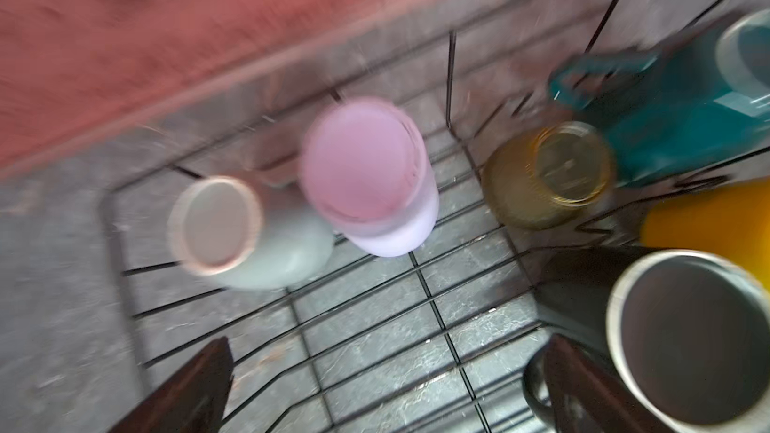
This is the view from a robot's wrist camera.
[request] How distant is the yellow mug at <743, 232> from the gripper fingertips, in centimeters?
[reply] 21.5
[request] What depth would a depth sensor at the camera report for the teal mug at <690, 99>, in centimeters?
[reply] 17.1
[request] Move the end effector until it points at the teal mug at <690, 99> — how far in each direction, sideways and vertical, in centimeters? Positive means right and down.
[reply] (16.5, -4.4)
